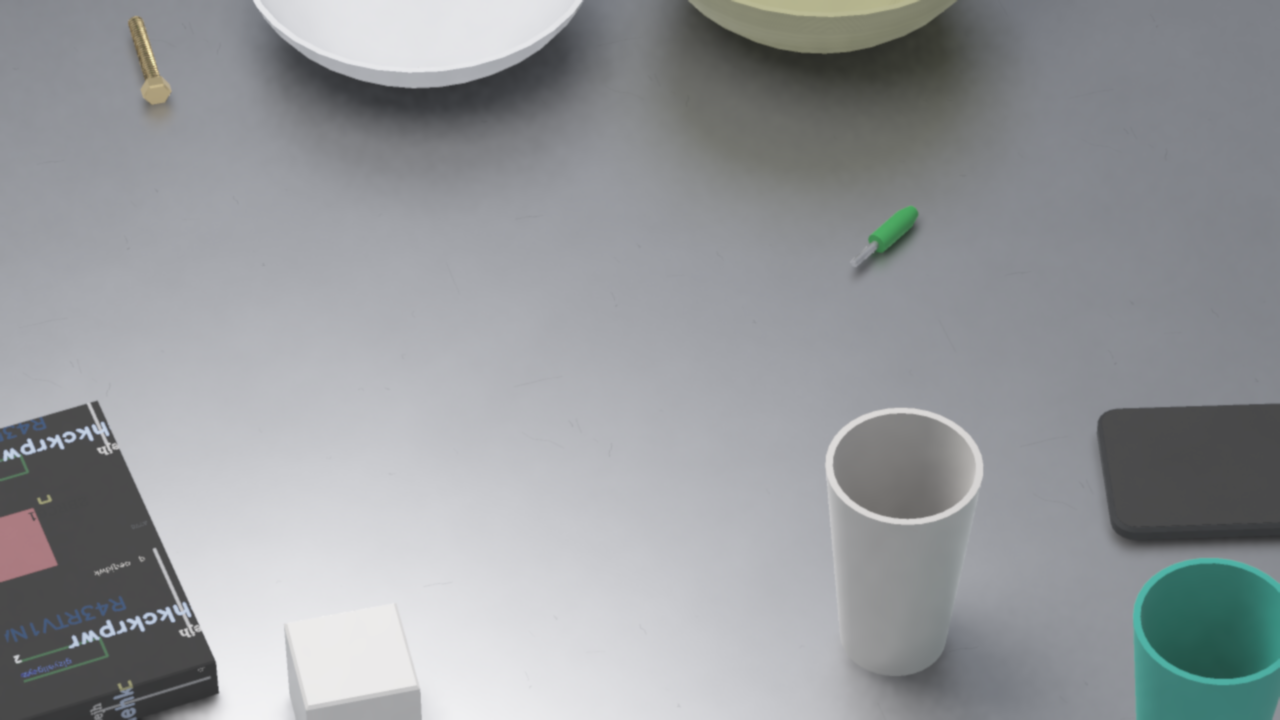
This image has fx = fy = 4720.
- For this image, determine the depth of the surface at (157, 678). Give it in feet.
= 6.7
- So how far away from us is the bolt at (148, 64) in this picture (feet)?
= 7.6
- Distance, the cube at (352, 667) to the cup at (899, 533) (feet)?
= 0.8
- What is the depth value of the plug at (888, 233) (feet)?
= 7.3
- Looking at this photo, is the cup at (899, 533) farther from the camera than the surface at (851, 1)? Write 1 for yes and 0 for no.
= 0
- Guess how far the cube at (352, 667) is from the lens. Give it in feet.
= 6.6
